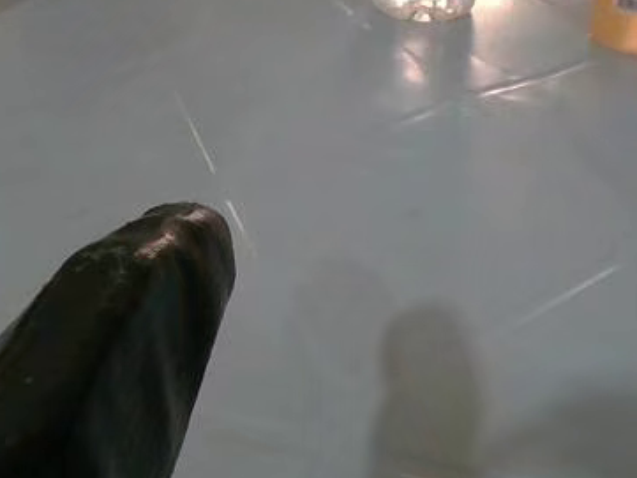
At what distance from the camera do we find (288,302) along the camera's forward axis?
21.3 centimetres

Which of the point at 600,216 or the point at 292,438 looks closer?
the point at 292,438

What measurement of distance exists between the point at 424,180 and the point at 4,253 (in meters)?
0.142

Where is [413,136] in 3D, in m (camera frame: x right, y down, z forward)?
(0.039, -0.041, 0.288)

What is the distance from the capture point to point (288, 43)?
375 mm

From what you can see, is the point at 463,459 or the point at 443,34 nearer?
the point at 463,459

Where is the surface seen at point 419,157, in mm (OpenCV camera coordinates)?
(39, -31, 274)

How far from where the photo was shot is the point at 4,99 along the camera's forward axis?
333mm

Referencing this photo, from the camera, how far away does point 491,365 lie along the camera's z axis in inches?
7.42

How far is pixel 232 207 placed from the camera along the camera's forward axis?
0.833ft

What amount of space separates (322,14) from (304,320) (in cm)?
25.1

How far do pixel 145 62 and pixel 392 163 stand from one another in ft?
0.506

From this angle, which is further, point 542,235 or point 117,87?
point 117,87

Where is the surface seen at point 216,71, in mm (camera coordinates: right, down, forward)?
(-48, -80, 348)

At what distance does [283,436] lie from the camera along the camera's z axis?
177 mm

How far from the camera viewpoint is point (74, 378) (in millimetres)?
66

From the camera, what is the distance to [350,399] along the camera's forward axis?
0.184 m

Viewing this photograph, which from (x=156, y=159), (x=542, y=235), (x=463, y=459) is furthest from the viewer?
(x=156, y=159)

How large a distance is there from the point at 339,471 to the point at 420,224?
3.77 inches

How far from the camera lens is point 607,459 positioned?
0.534 feet

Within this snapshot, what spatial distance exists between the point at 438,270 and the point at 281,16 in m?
0.238

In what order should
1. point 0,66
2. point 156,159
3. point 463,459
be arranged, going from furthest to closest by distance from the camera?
point 0,66, point 156,159, point 463,459

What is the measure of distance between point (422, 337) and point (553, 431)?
44mm
